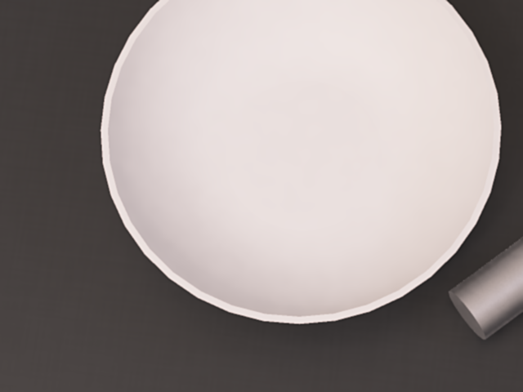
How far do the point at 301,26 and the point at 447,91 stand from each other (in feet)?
0.25

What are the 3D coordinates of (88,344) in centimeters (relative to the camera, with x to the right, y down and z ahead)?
(-7.8, 6.7, 103.3)

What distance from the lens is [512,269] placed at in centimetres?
100.4

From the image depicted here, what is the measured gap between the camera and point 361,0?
41.21 inches

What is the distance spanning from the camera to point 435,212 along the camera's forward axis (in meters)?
1.02

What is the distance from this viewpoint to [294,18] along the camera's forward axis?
105.6 centimetres

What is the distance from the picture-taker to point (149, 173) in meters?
1.03

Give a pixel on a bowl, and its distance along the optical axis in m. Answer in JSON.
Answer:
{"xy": [301, 149], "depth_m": 1.048}

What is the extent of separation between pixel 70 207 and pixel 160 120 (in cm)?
5.8

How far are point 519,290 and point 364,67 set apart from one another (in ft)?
0.43

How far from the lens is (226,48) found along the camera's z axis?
105.5 centimetres

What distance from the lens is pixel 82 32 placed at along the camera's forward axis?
1074 mm

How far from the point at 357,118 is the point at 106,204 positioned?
12.3cm

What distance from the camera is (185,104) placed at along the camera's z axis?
3.447 ft

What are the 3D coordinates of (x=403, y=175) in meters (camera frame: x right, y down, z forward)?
(0.065, -0.010, 1.042)
